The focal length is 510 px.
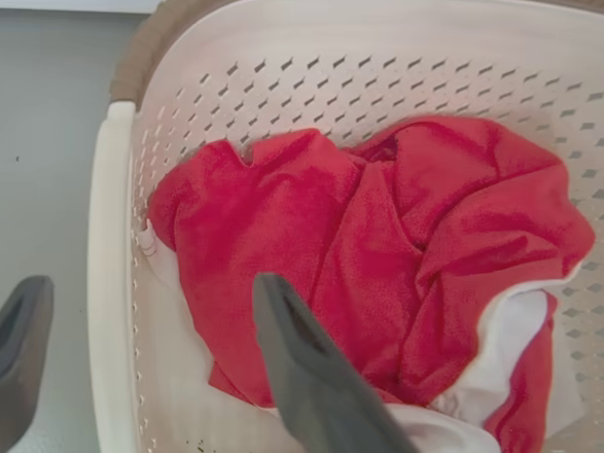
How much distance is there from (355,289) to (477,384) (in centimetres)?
6.7

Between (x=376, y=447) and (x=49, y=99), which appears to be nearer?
(x=376, y=447)

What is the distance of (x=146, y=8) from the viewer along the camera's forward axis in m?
0.288

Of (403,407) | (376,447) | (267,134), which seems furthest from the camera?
(267,134)

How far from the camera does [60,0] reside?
0.267 m

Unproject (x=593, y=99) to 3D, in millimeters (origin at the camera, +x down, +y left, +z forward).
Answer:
(-63, -138, 286)

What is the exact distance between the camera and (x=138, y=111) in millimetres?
154

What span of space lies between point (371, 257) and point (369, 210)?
0.082ft

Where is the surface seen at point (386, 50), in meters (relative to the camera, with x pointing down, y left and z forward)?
(-0.079, -0.036, 0.243)

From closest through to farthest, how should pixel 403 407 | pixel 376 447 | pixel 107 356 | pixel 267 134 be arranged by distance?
pixel 376 447
pixel 107 356
pixel 403 407
pixel 267 134

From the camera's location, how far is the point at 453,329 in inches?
10.01

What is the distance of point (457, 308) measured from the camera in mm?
255

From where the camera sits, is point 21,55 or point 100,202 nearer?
point 100,202

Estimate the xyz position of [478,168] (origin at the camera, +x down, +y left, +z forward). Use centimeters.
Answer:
(-3.0, -8.6, 28.6)

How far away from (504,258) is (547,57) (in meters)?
0.094

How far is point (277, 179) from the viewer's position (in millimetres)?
292

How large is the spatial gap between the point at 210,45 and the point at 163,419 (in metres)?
0.188

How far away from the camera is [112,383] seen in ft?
0.411

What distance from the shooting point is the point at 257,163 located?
0.285 m

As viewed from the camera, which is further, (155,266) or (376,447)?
(155,266)

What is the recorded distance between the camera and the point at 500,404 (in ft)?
0.836

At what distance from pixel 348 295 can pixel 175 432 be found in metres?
0.117

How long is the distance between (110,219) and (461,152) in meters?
0.208
